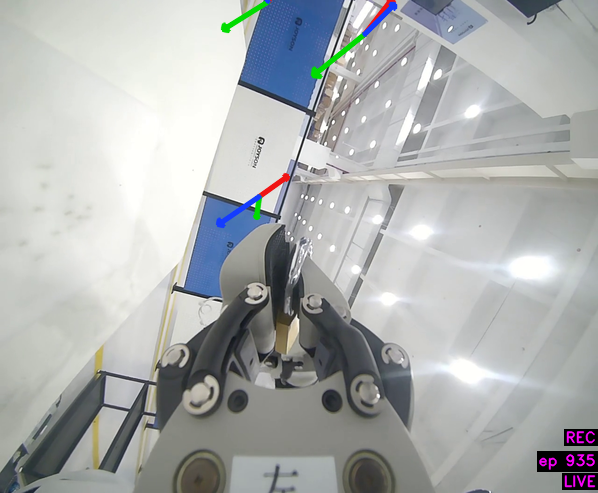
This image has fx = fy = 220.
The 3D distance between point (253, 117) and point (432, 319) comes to 629 centimeters.
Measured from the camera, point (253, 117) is 294 centimeters away.
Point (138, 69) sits 20 centimeters from the camera.
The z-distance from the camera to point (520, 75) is 217 centimeters.
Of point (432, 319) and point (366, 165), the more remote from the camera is point (366, 165).
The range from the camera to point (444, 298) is 555 centimeters.
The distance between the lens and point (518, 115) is 410 centimeters.
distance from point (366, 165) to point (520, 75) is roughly 659 centimeters
